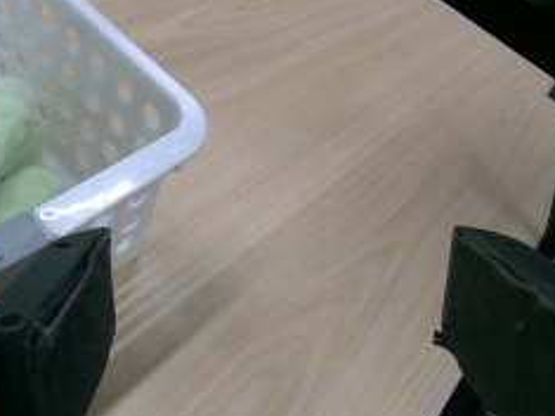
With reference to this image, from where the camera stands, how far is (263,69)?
0.335m

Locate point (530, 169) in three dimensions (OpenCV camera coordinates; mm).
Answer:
(173, -26, 364)

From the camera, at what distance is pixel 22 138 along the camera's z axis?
182 millimetres

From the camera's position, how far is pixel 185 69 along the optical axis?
30.7cm

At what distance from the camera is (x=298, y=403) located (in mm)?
203

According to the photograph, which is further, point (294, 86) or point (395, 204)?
point (294, 86)

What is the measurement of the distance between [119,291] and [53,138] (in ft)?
0.244

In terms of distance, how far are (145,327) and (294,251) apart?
0.273 ft

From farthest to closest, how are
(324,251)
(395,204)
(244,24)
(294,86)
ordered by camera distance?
(244,24) > (294,86) > (395,204) > (324,251)

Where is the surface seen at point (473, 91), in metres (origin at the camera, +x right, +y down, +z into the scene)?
(0.150, -0.089, 0.407)

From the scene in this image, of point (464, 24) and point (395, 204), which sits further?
point (464, 24)

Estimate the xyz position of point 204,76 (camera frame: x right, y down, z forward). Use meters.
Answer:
(-0.044, -0.079, 0.309)

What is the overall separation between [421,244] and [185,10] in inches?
8.52

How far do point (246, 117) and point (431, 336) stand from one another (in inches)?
6.10

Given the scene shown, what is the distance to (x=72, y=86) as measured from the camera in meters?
0.194

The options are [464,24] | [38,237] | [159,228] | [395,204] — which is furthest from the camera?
[464,24]

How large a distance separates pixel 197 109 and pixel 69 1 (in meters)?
0.064

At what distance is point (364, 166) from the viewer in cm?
30.9

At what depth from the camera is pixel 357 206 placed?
285 mm

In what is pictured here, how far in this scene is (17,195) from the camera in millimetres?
177

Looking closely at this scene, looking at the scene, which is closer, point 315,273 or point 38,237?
point 38,237

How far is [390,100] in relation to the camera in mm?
362

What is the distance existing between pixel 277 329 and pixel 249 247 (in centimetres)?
4.3
